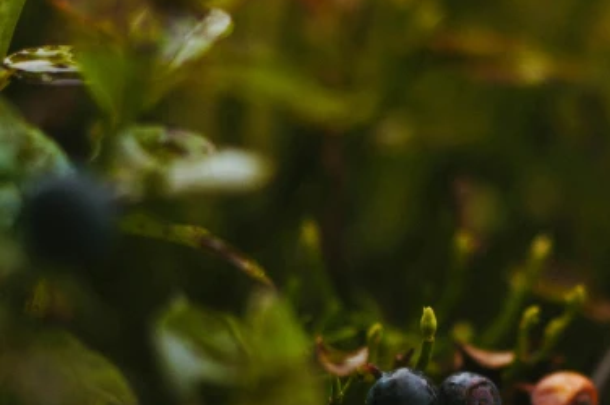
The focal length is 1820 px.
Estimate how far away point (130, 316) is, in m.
0.267
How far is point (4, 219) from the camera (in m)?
0.161
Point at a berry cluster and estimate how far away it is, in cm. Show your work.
Position in the image: (430, 404)
Edges: (367, 404), (502, 402)
Span in pixels = √((502 − 367)² + (404 − 402)²) = 135 px
True span ≈ 1.3 cm
Distance from the camera = focal length × true span ÷ span in pixels = 1820 × 1.3 ÷ 135 = 17.5 cm
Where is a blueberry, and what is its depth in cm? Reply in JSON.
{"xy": [68, 219], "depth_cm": 14.9}
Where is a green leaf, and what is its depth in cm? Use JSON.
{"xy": [283, 389], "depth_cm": 15.2}
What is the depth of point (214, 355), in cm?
16.8
